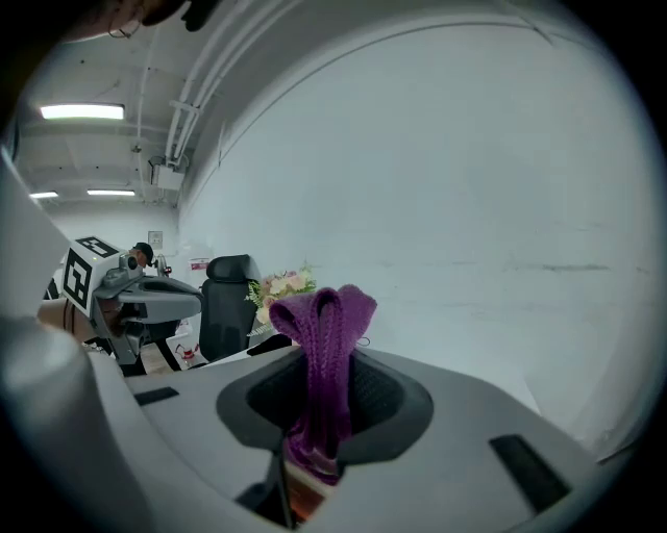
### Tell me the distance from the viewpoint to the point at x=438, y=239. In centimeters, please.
35.2 cm

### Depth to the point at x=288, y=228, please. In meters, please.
0.654 m

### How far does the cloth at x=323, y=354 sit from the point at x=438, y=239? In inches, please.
15.7 in

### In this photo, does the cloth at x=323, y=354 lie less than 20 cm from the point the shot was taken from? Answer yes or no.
yes

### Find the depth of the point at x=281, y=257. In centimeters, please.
68.8 cm

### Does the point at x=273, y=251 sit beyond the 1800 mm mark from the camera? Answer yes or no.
no

